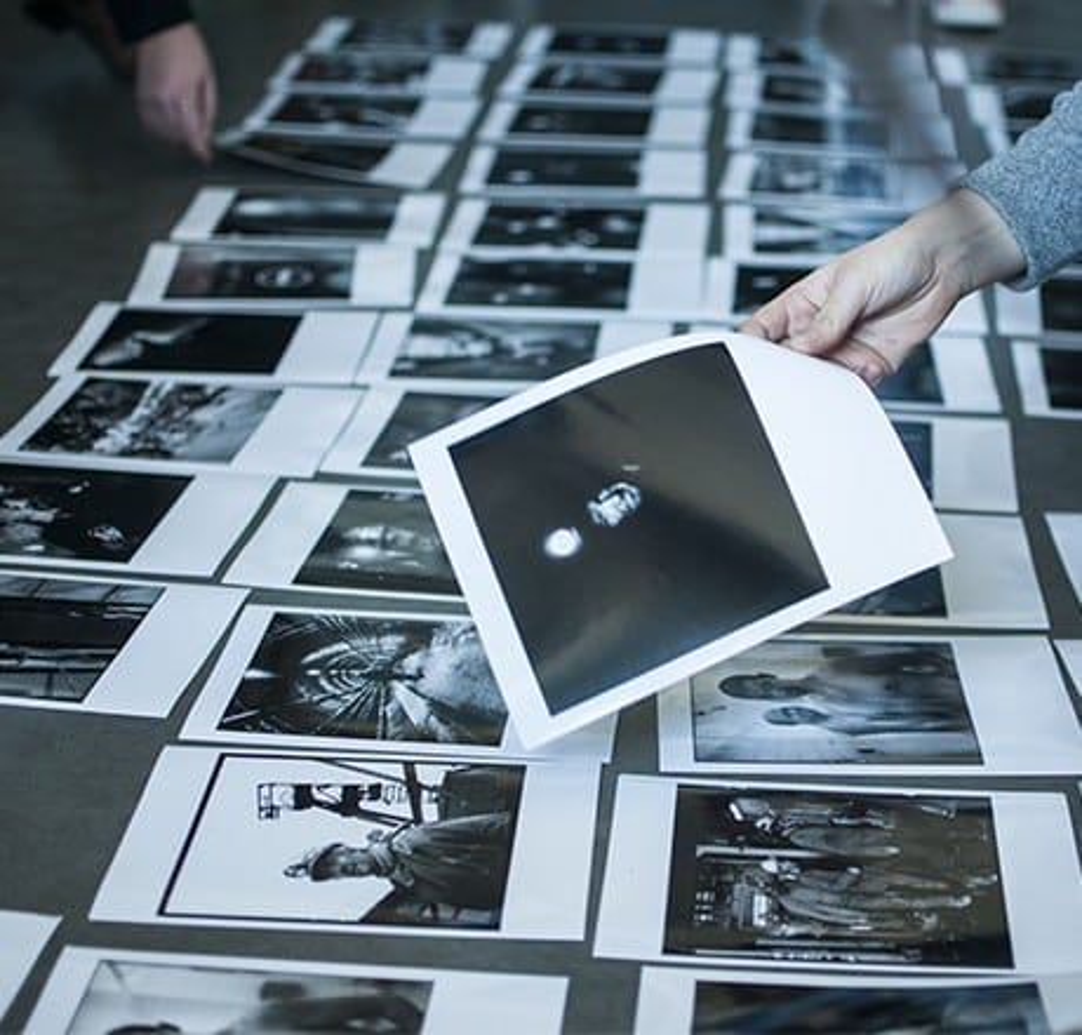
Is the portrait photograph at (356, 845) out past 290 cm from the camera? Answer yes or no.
no
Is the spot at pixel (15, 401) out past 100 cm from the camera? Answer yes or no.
yes
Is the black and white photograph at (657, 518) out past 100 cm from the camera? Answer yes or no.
yes
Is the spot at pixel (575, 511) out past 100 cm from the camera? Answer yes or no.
yes
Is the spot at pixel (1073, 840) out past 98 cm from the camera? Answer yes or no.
yes
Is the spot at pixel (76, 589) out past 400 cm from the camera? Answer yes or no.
no
